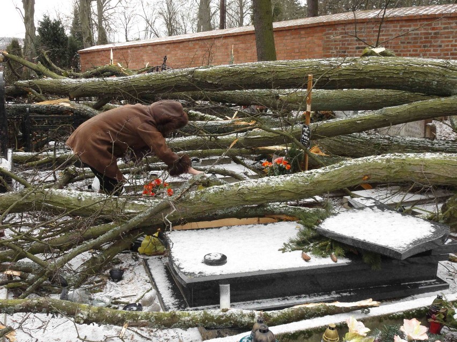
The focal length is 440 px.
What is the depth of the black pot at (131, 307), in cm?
296.5
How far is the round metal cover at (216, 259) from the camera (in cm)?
303.7
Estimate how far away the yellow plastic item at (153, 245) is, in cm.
399.6
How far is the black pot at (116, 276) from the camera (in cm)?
352.9
